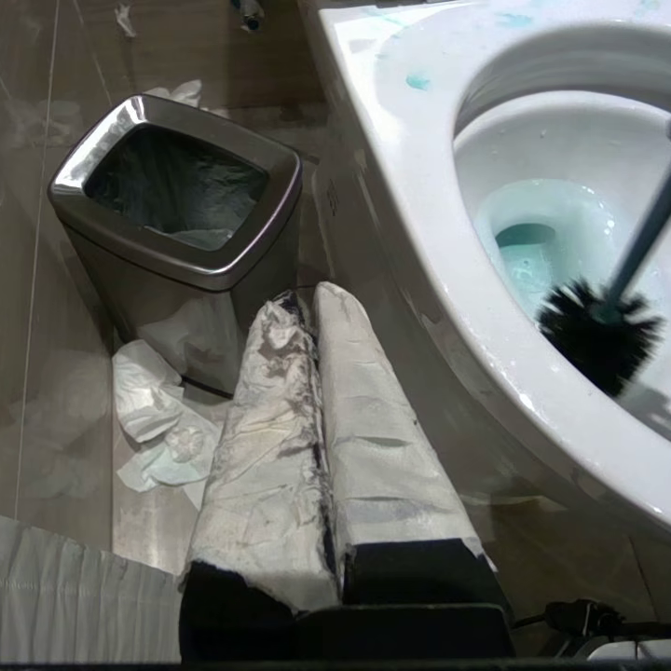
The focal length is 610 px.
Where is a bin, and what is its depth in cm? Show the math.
Location: (175, 187)
Edges: (117, 329), (234, 123)
Size in pixels = sqrt((234 - 117)**2 + (329 - 123)**2) = 237 px
Actual size ~ 28.6 cm
Depth = focal length * actual size / size in pixels = 610 * 28.6 / 237 = 73.6 cm
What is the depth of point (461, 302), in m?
0.39
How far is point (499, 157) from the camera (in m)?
0.57
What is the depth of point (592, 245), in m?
0.61
